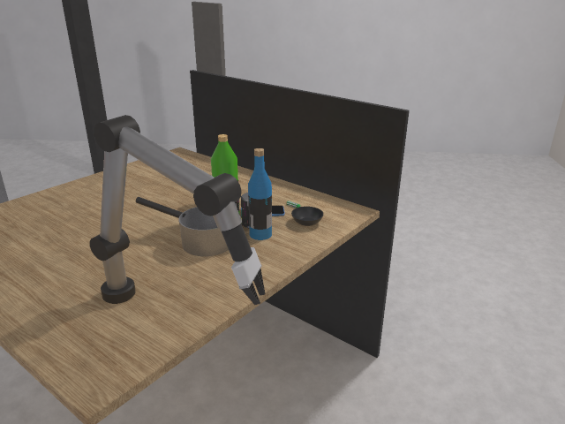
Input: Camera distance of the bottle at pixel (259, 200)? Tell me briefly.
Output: About 1.51 m.
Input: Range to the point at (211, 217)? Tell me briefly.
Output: The point at (211, 217) sits about 1.61 m away.
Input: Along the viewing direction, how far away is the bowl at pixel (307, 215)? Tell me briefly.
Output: 1.72 m.
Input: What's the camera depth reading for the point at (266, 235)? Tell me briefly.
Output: Estimated at 1.57 m.
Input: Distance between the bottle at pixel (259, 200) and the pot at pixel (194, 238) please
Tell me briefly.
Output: I get 0.23 m.
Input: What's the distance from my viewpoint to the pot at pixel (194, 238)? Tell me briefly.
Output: About 1.46 m from the camera.
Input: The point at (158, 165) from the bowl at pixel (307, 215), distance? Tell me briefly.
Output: I get 0.82 m.
